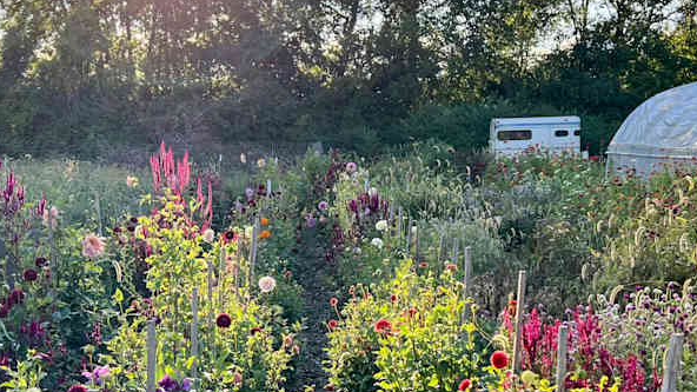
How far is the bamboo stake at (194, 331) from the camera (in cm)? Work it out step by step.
Opposite edges: (194, 287), (195, 377)
Actual size ≈ 35.3 cm
Size in pixels = sqrt((195 - 194)^2 + (377 - 287)^2) = 90 px
Focal length ≈ 830 px
Depth = focal length * actual size / size in pixels = 830 * 35.3 / 90 = 325.5 cm
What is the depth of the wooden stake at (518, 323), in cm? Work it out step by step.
Opposite edges: (521, 269), (514, 375)
Actual size ≈ 39.0 cm
Size in pixels = sqrt((521 - 514)^2 + (375 - 269)^2) = 106 px
Depth = focal length * actual size / size in pixels = 830 * 39.0 / 106 = 305.4 cm
